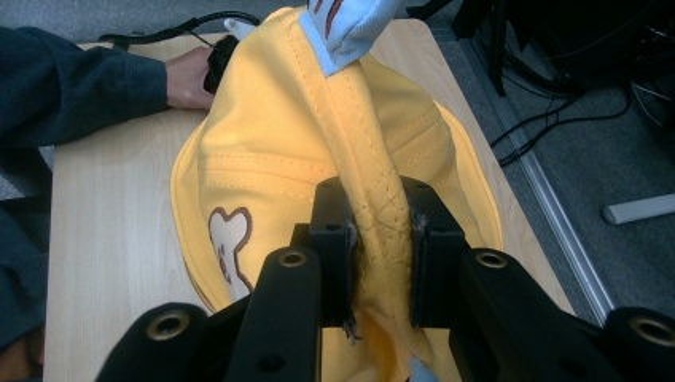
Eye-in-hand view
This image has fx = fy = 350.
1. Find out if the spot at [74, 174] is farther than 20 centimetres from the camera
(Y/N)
Y
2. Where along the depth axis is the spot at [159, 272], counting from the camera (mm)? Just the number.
394
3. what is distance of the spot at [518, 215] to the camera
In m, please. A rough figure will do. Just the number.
0.50
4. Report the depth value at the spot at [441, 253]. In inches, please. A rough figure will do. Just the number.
3
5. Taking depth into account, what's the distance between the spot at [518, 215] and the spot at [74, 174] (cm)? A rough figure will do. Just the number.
60
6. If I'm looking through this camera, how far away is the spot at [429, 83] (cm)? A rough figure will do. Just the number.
58
